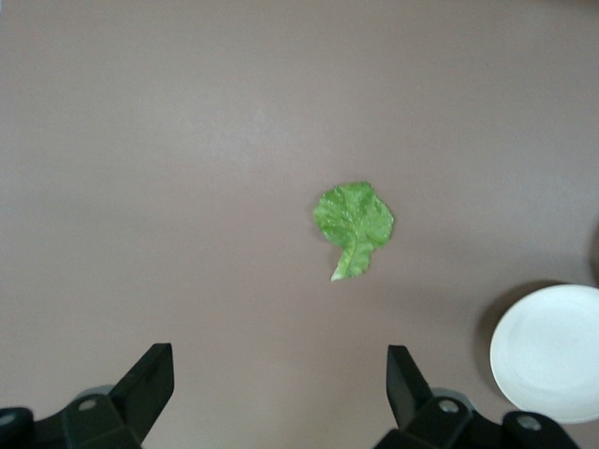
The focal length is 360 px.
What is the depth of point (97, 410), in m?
0.10
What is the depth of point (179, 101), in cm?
62.4
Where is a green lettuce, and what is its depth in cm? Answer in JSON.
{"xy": [352, 217], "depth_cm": 60.0}
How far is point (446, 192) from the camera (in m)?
0.58
